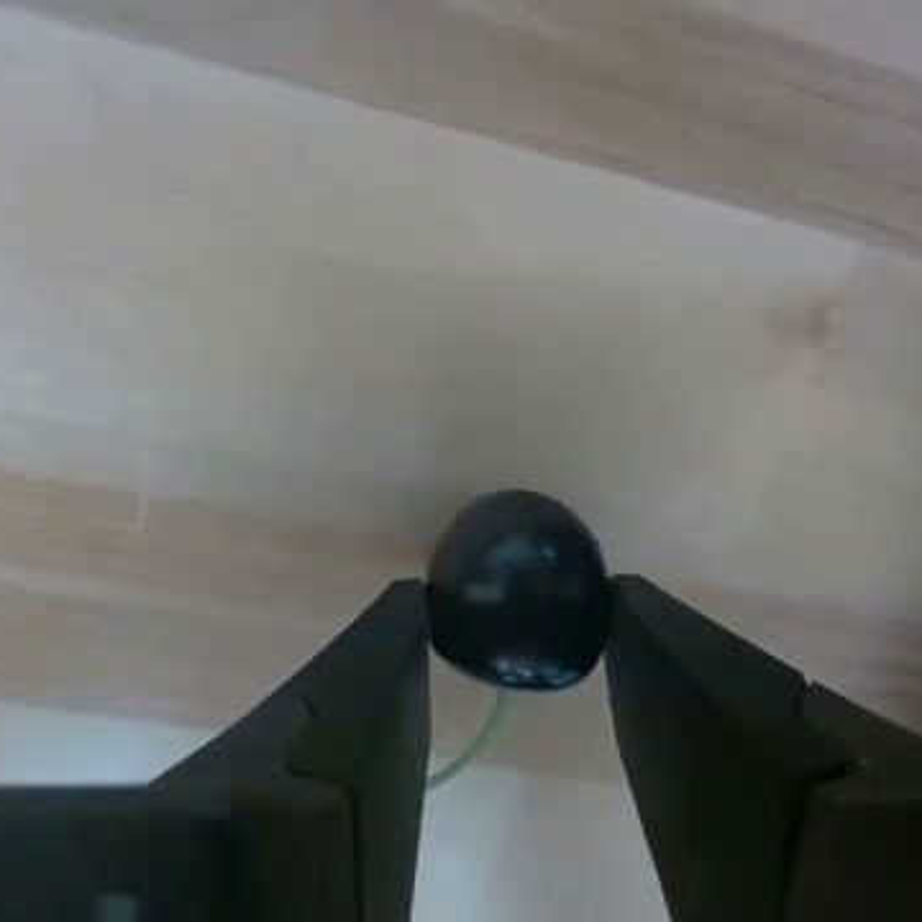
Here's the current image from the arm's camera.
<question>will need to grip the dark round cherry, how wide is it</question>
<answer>Around 2.2 cm</answer>
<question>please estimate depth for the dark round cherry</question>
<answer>Around 10.0 cm</answer>
